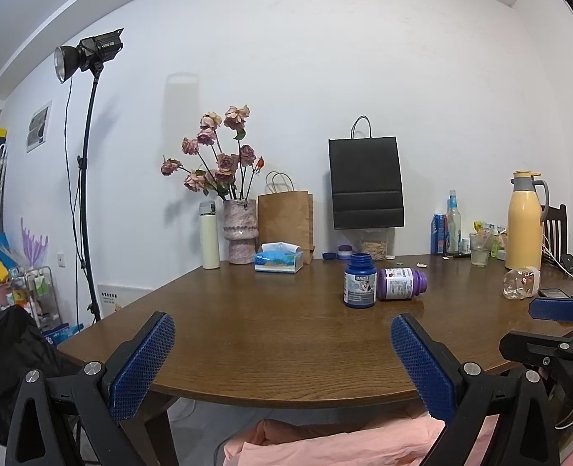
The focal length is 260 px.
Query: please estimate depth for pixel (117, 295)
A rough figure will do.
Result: 113cm
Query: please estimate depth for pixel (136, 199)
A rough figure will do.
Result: 107cm
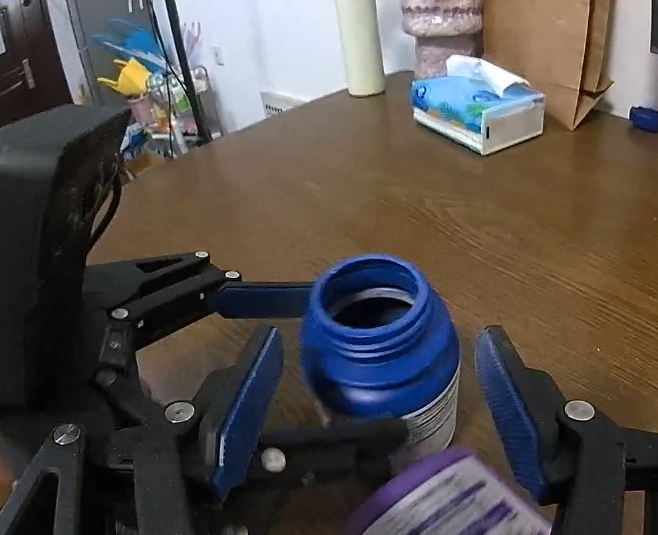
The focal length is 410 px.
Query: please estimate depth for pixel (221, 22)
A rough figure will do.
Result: 135cm
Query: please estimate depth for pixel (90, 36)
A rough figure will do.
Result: 197cm
